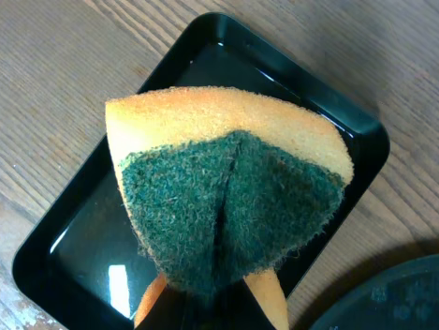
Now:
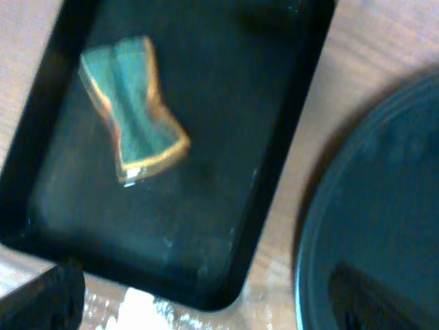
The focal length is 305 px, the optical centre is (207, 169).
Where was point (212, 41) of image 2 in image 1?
hidden
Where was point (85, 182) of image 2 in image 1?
[106, 242]
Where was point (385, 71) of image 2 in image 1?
[412, 229]
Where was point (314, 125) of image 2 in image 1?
[328, 257]
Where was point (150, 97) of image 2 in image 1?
hidden
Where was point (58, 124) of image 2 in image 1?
[99, 184]
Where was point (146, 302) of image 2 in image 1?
out of view
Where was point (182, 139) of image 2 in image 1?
hidden
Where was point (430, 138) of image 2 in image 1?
out of view
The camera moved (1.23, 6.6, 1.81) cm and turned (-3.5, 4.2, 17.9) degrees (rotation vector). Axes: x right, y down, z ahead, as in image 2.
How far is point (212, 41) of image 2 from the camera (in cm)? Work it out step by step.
In image 1: hidden, so can't triangulate
Estimated depth ≈ 25.5 cm
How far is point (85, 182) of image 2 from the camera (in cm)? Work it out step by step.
In image 1: (106, 242)
Lens distortion: small
Corrected for the turn = (106, 242) rotated by (3.5, -4.2, -17.9) degrees = (108, 255)
Disparity in y = 255 − 182 = 73 px
Pixels from centre = 255 − 169 = 86 px
Depth = (focal length × move down − pixels from centre × move ahead) / disparity = (305 × 6.6 − 86 × 1.81) / 73 = (2013 − 155.66) / 73 = 1857.34 / 73 = 25.4 cm
